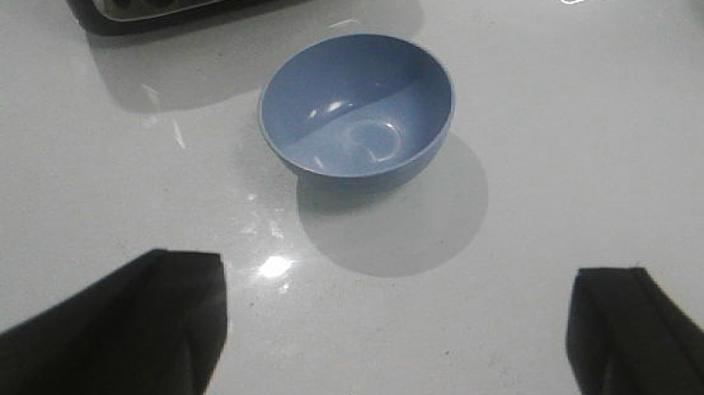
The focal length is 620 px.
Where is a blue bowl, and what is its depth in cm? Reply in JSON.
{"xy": [357, 109], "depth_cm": 48.1}
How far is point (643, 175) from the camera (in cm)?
43.8
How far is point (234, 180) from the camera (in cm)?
45.7
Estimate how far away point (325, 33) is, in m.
0.554
